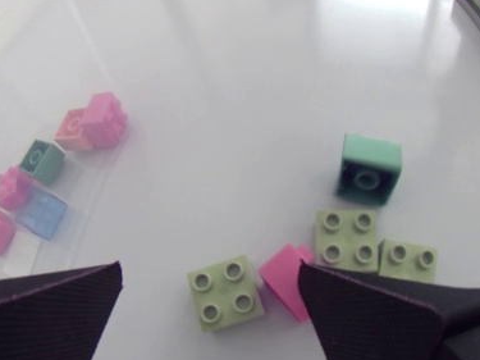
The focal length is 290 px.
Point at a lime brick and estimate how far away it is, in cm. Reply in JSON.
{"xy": [227, 291], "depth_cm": 13.1}
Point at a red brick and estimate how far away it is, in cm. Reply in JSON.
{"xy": [286, 281], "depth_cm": 10.8}
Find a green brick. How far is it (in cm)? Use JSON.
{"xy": [370, 167], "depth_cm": 12.4}
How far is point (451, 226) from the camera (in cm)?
12.7
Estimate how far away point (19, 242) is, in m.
0.208
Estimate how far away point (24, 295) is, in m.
0.051
